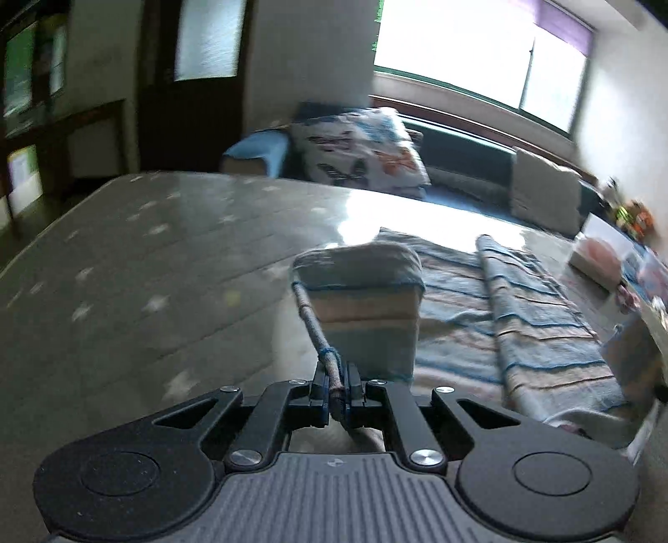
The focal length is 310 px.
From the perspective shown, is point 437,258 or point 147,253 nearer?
point 147,253

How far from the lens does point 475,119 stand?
2.086m

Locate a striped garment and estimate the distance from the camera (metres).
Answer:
(480, 301), 0.339 metres

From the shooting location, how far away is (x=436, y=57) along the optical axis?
194.1 centimetres

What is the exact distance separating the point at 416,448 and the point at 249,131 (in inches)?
81.83

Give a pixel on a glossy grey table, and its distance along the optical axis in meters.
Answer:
[146, 259], 0.310 meters

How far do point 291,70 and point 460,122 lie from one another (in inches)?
48.49

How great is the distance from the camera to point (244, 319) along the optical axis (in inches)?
10.51

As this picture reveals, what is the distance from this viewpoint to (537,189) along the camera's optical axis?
160.3 centimetres

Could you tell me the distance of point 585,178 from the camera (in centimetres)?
189.1

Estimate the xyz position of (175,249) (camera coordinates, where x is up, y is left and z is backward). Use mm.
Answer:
(49, 194, -333)

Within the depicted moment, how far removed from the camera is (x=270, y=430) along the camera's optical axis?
7.1 cm

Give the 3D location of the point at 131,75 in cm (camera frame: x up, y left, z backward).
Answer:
(153.3, 146.2, -141.3)

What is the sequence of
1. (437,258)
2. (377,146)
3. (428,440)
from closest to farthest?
1. (428,440)
2. (437,258)
3. (377,146)

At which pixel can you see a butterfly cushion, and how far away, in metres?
[359, 146], 1.386 metres

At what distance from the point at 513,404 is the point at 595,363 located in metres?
0.170

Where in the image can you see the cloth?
(363, 309)

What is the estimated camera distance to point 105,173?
1848mm

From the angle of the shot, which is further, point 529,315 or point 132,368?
point 529,315

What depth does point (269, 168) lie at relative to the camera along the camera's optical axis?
114.4cm

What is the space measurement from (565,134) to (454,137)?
171.5cm
